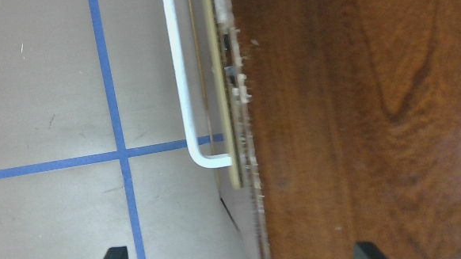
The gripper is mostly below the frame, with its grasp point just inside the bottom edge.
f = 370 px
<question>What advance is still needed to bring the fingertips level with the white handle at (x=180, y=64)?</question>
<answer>That'd be 5.4 in.</answer>
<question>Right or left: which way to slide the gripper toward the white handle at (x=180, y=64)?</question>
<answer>The answer is left.</answer>
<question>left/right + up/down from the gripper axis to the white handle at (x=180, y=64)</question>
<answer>It's 1.4 in left and 3.4 in up in the gripper's frame.</answer>
